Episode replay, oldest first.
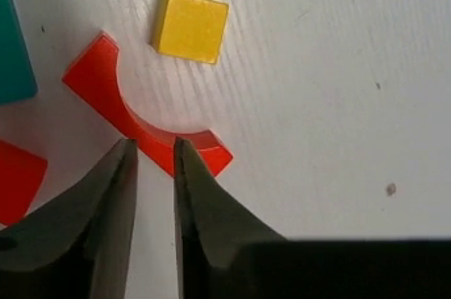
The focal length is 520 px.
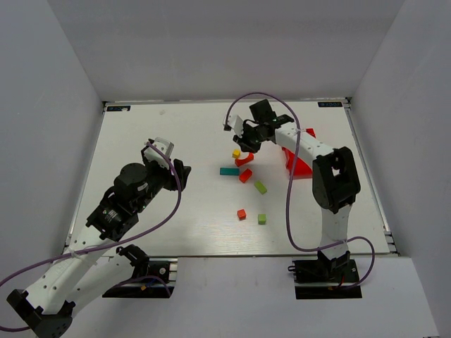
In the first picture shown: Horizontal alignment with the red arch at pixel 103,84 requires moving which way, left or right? left
